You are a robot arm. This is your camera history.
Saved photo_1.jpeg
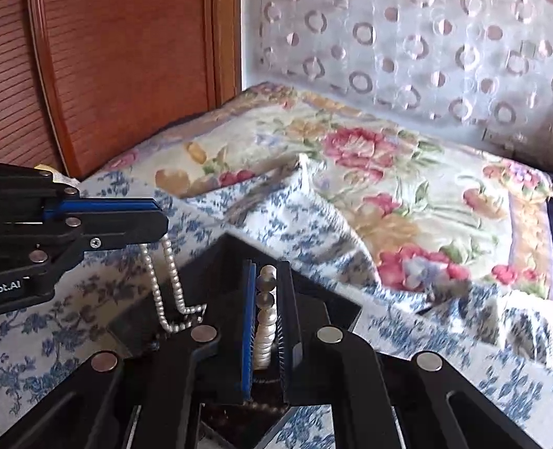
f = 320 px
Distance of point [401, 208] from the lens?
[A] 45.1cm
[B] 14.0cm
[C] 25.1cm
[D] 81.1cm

D

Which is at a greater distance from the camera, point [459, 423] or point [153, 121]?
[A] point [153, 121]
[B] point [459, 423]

A

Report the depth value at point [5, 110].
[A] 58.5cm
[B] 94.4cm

A

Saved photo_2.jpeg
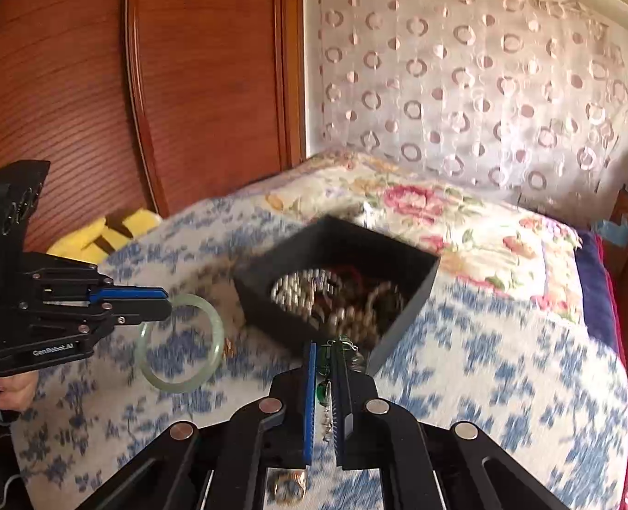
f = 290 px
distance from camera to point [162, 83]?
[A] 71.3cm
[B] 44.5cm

A

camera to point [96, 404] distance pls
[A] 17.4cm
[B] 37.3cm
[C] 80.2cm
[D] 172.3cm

A

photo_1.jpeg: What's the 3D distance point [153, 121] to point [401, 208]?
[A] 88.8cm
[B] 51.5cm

A

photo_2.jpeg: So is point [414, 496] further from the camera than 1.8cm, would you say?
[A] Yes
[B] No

A

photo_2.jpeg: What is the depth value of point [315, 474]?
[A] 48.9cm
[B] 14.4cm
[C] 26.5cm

B

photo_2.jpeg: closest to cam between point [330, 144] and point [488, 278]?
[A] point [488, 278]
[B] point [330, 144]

A

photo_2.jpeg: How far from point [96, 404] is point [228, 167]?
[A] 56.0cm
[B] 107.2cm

B

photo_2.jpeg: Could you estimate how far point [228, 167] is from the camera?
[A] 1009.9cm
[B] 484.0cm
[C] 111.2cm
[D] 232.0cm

C

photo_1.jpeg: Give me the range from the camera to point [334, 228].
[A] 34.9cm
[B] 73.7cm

B

